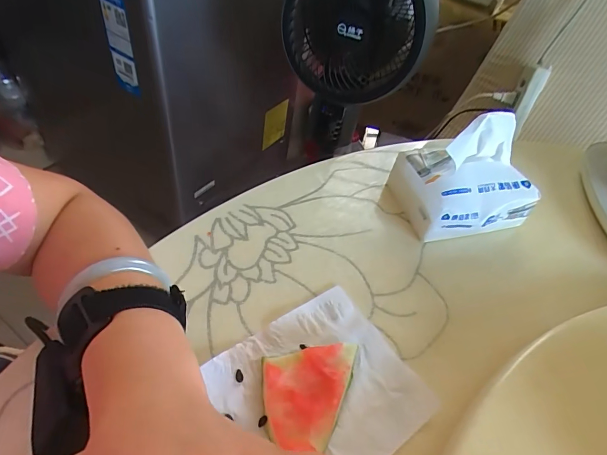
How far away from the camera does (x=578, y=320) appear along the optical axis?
315 millimetres

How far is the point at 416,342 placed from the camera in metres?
0.322

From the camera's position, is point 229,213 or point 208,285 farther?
point 229,213

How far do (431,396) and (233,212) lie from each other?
0.795ft

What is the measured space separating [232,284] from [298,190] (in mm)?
140

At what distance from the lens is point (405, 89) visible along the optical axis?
960mm

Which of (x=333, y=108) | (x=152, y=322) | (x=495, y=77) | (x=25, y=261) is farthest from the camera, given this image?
(x=495, y=77)

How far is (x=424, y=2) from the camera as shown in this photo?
53.1 cm

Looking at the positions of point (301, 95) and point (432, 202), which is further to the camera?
point (301, 95)

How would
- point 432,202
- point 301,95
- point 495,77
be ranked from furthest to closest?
point 301,95 > point 495,77 > point 432,202

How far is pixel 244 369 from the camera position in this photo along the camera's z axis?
283mm

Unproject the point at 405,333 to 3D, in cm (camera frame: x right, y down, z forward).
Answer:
(8.9, 9.3, 32.7)

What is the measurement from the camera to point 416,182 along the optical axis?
392 mm

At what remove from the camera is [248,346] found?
297 mm

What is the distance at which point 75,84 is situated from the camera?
92.8cm

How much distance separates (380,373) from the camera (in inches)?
11.85

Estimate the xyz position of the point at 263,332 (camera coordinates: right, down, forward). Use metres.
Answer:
(-0.032, 0.086, 0.307)

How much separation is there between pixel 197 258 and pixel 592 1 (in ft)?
2.681

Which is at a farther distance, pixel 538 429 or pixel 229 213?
pixel 229 213

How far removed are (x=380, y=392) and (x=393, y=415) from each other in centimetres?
1.8

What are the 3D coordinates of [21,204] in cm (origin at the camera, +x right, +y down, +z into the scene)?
(-18.8, -1.5, 25.1)

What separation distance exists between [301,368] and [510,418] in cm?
14.6

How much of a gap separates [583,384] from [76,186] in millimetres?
418
